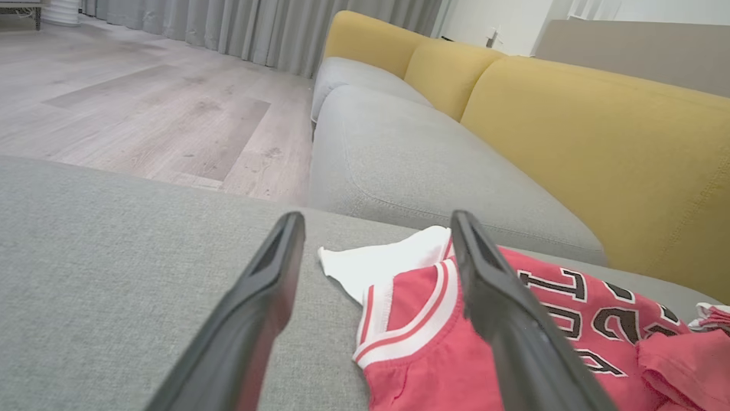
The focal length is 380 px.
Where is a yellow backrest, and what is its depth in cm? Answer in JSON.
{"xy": [682, 170], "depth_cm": 69.2}
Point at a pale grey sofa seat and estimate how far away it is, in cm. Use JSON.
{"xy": [403, 167], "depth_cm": 71.5}
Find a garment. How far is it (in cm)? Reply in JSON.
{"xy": [424, 359], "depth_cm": 23.0}
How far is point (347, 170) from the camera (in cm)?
71.1
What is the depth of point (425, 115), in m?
1.296
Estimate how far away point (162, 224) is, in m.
0.308
